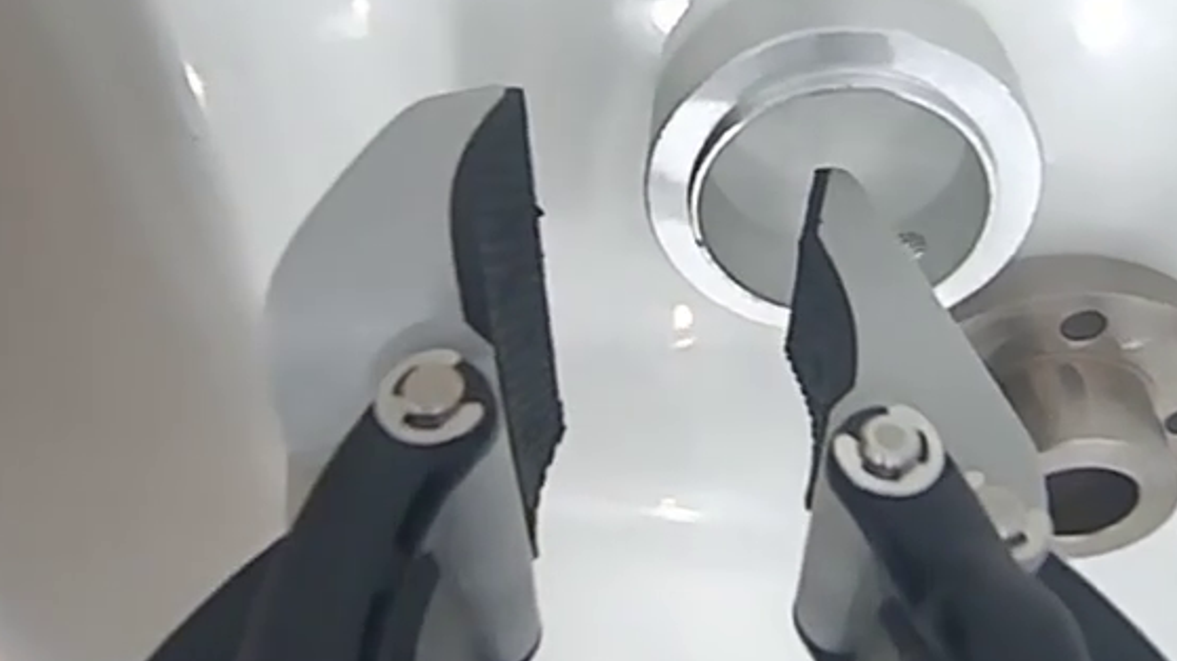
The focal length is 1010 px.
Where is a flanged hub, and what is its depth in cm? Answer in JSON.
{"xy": [1121, 371], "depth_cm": 14.1}
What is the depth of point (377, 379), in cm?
9.2
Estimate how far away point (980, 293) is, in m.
0.146
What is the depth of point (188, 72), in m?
0.133
